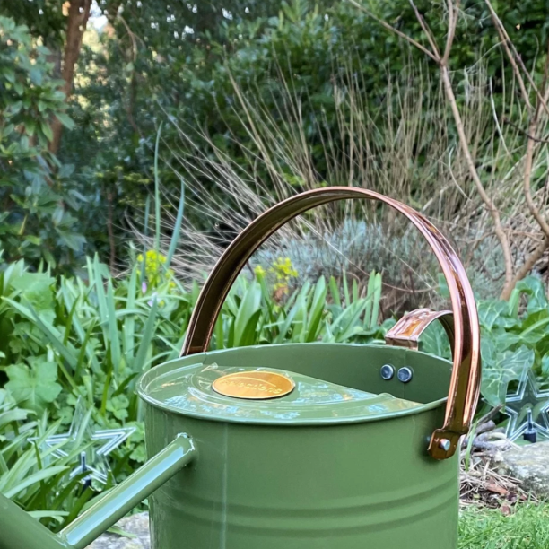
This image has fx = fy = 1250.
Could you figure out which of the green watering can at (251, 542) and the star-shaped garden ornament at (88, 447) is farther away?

the star-shaped garden ornament

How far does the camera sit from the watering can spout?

0.744 meters

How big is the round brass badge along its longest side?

0.056 meters

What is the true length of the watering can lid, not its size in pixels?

0.183 meters

